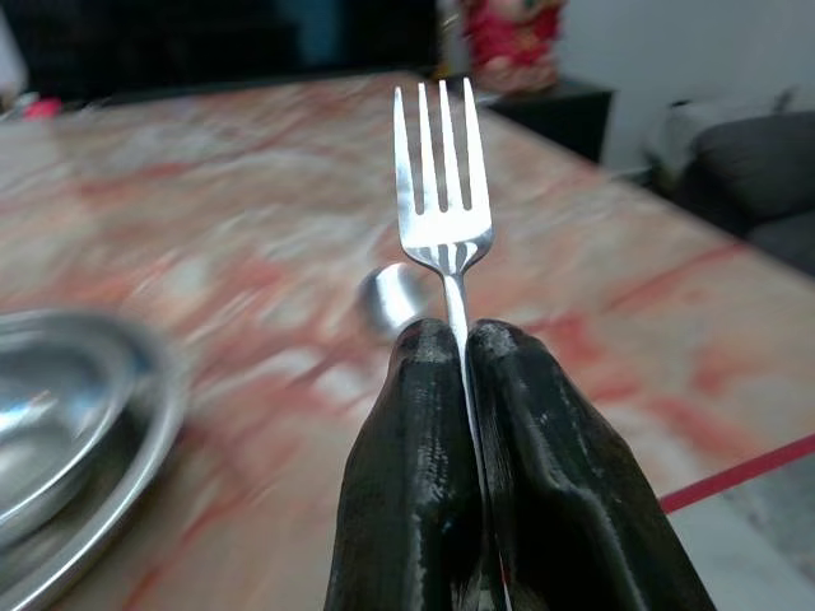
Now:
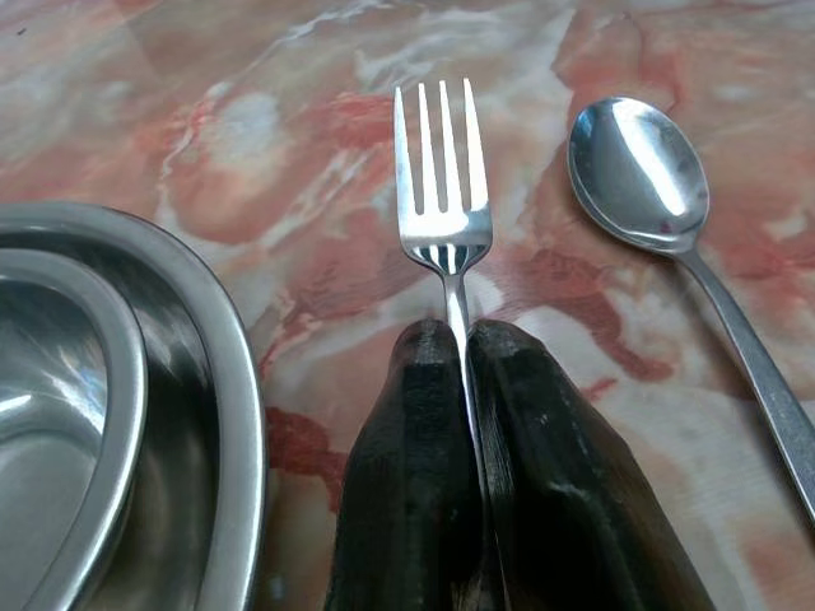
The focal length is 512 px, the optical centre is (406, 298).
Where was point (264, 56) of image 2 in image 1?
[201, 238]
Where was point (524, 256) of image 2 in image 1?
[334, 344]
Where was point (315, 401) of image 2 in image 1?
[210, 412]
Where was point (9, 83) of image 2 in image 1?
[15, 247]
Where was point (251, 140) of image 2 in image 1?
[187, 286]
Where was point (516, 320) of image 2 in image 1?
[323, 373]
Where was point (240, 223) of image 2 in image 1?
[175, 330]
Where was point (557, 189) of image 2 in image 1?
[358, 313]
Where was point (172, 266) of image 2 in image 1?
[146, 332]
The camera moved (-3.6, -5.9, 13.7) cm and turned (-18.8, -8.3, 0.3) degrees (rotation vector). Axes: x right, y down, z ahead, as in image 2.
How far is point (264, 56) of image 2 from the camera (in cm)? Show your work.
In image 1: (201, 238)
Lens distortion: small
Corrected for the turn = (201, 238) rotated by (18.8, 8.3, -0.3) degrees = (267, 62)
Shift in y = 62 - 56 = 6 px, too small to triangulate
Estimated depth: about 27.0 cm
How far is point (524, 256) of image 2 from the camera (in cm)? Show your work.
In image 1: (334, 344)
Lens distortion: small
Corrected for the turn = (334, 344) rotated by (18.8, 8.3, -0.3) degrees = (408, 174)
Shift in x = 408 - 524 = -116 px
Pixels from centre = 408 - 406 = 2 px
Depth = (focal length * move right - pixels from centre * move ahead) / shift = (512 * (-3.6) - 2 * 13.7) / (-116) = (-1843.2 - 27.4) / (-116) = -1870.6 / (-116) = 16.1 cm
